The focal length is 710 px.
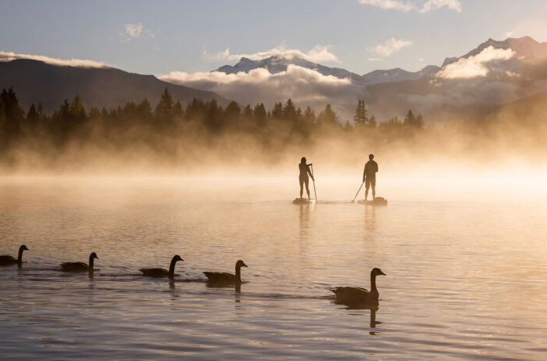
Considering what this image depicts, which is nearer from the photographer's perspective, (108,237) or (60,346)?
(60,346)

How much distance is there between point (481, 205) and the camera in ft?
192

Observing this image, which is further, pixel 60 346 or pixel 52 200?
pixel 52 200

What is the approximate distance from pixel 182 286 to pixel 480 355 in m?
9.76

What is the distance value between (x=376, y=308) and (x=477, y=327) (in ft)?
8.68

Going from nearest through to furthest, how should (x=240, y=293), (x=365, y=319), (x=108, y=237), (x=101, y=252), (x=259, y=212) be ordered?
(x=365, y=319) < (x=240, y=293) < (x=101, y=252) < (x=108, y=237) < (x=259, y=212)

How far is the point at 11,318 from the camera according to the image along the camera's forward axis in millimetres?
15936

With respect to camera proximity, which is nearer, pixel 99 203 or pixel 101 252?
pixel 101 252

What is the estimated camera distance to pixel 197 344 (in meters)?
13.8

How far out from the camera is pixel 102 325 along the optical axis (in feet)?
50.7

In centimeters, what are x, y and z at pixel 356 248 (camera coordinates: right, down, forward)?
(339, 279, 2922)

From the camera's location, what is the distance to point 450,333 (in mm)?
15029

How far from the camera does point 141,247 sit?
29.3 meters

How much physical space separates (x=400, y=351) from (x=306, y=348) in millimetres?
1774

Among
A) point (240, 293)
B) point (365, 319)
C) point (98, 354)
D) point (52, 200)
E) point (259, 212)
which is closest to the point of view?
point (98, 354)

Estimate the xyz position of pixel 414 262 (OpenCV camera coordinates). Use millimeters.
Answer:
(5053, 2953, 25655)

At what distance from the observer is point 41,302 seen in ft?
59.1

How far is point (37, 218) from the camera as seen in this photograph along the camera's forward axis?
143ft

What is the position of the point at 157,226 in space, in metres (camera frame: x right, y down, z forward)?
(-6.18, 2.47, 37.98)

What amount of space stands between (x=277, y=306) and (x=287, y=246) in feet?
38.7

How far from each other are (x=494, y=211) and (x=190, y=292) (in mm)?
37867

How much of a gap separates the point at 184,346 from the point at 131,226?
82.1ft

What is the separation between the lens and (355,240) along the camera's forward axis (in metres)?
32.1
